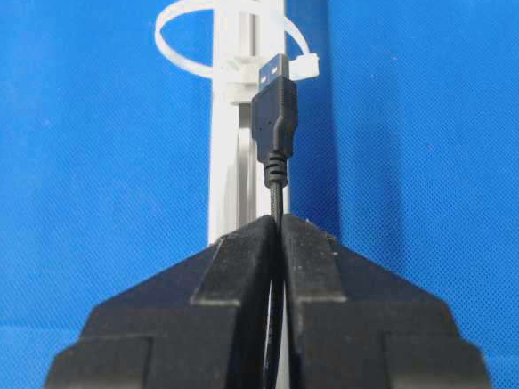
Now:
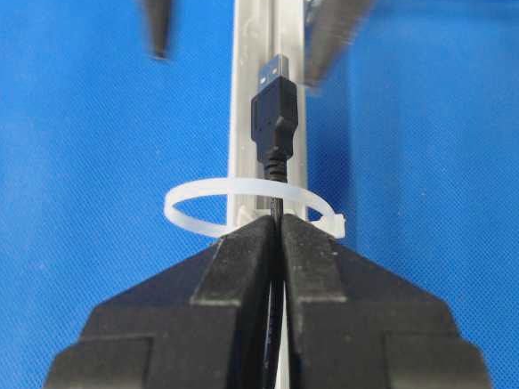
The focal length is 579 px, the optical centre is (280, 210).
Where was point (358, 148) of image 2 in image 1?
[335, 20]
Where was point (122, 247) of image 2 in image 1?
[121, 106]
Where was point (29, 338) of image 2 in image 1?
[40, 182]
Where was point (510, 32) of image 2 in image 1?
out of view
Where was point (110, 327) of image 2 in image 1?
on the gripper
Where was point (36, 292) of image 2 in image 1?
[45, 144]
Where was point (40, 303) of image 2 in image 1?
[49, 154]
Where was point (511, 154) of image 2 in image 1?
[476, 24]
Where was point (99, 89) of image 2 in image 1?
out of view
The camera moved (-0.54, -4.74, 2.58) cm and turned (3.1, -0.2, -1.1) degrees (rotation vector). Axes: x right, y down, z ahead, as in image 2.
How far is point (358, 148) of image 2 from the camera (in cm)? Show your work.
Match in image 1: (335, 20)
Lens distortion: small
Without the rotation = (335, 20) rotated by (-3.1, 0.2, 1.1) degrees = (339, 55)
Shift in y = 55 - 148 = -93 px
Pixels from centre = 55 - 210 = -155 px
Depth = (focal length × move down - pixels from centre × move ahead) / shift = (579 × (-4.74) - (-155) × 2.58) / (-93) = (-2744.46 - (-399.9)) / (-93) = -2344.56 / (-93) = 25.2 cm
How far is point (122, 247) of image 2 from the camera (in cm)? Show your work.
Match in image 1: (121, 106)
Lens distortion: small
Without the rotation = (121, 106) rotated by (-3.1, 0.2, 1.1) degrees = (126, 135)
Shift in y = 135 - 247 = -112 px
Pixels from centre = 135 - 210 = -75 px
Depth = (focal length × move down - pixels from centre × move ahead) / shift = (579 × (-4.74) - (-75) × 2.58) / (-112) = (-2744.46 - (-193.5)) / (-112) = -2550.96 / (-112) = 22.8 cm
